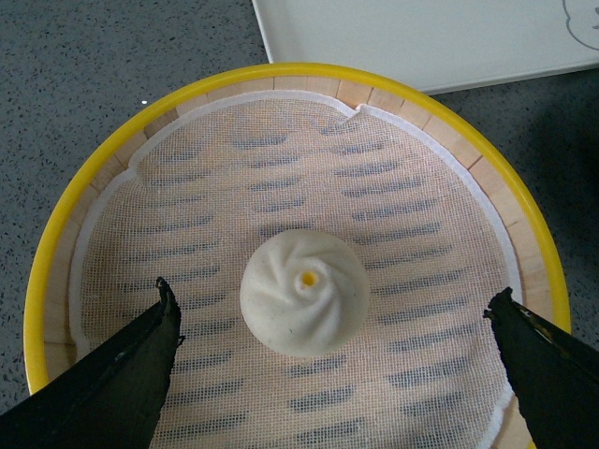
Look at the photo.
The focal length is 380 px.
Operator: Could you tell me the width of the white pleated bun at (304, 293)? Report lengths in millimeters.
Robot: 54 millimeters
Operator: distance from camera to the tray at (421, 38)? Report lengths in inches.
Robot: 11.2 inches
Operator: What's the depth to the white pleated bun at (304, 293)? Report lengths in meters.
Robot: 0.144 meters
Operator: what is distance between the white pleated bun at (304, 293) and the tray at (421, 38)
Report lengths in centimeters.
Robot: 23.9 centimeters
